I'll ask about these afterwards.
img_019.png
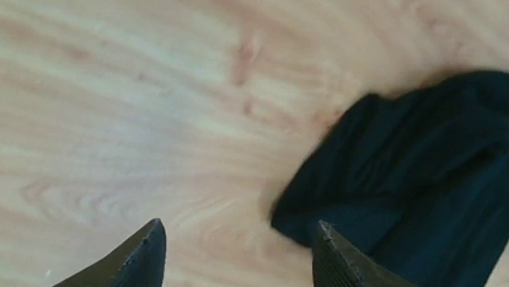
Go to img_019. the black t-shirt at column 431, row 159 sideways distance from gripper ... 149 millimetres right.
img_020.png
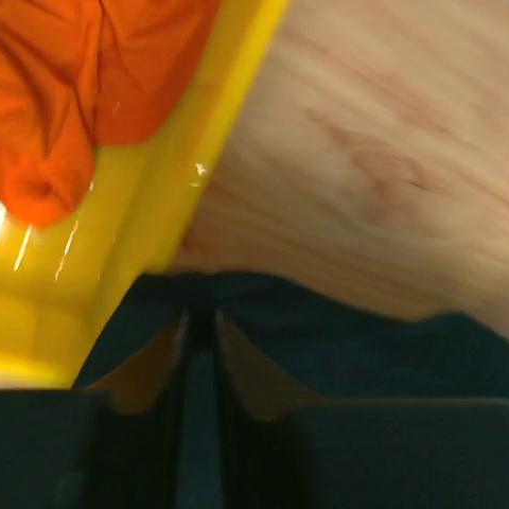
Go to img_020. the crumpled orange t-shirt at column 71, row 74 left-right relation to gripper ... Left.
